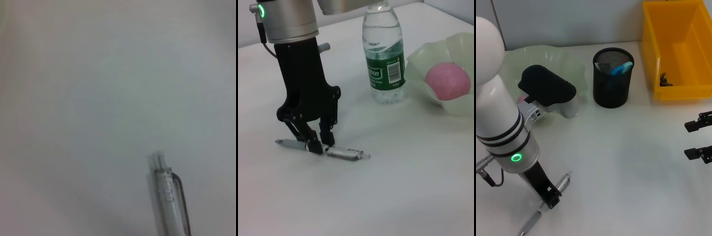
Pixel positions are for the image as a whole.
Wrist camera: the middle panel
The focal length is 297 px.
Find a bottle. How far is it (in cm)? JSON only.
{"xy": [383, 54], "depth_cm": 43.1}
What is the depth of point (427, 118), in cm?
44.0
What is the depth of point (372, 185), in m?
0.353
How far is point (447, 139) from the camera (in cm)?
39.8
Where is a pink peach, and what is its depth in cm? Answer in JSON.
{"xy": [448, 81], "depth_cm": 42.2}
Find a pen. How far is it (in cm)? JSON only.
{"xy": [344, 155], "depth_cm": 39.3}
